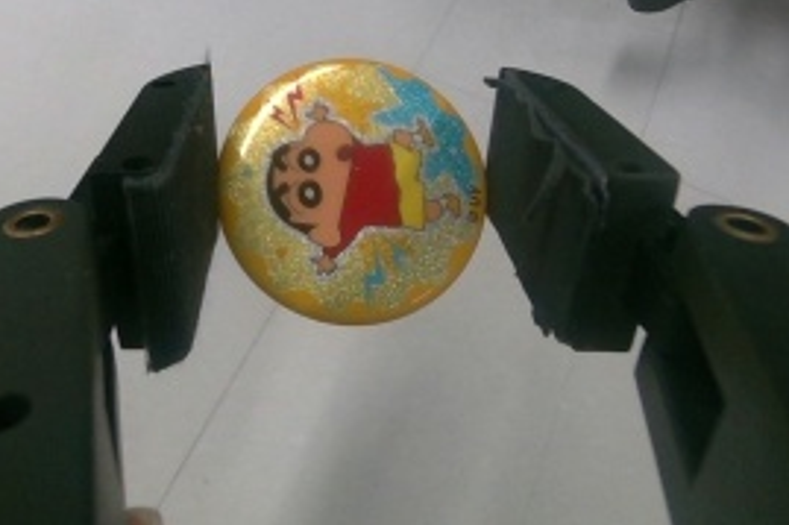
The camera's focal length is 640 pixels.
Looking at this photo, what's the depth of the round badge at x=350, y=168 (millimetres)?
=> 92 millimetres.
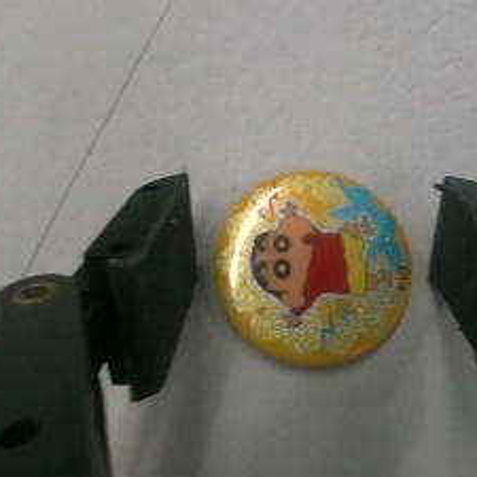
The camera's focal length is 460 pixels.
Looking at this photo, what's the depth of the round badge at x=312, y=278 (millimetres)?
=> 99 millimetres.
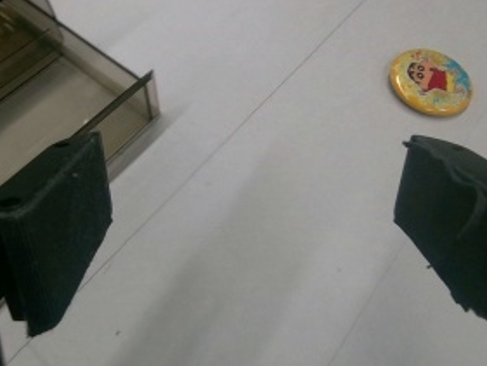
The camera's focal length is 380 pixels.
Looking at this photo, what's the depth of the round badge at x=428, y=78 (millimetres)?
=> 195 millimetres.
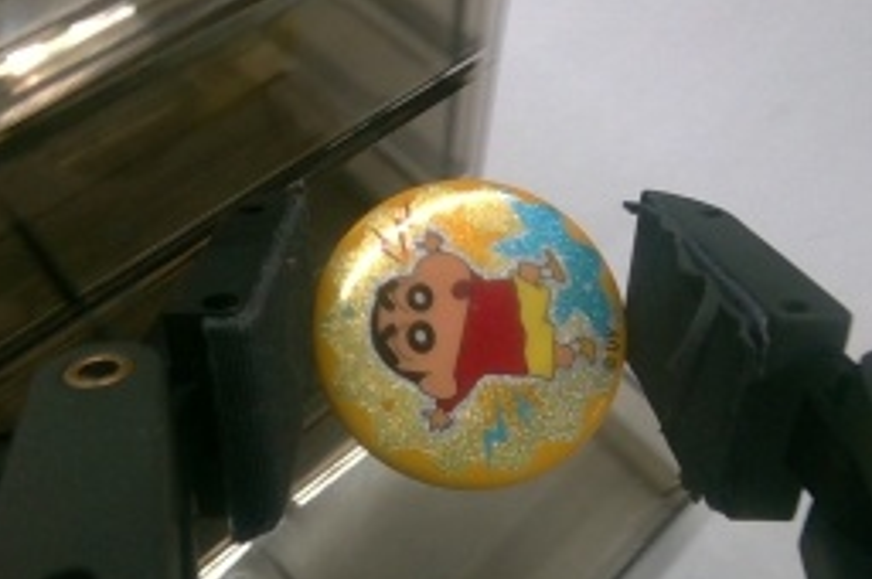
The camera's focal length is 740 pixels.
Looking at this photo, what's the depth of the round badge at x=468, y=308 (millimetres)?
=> 93 millimetres.
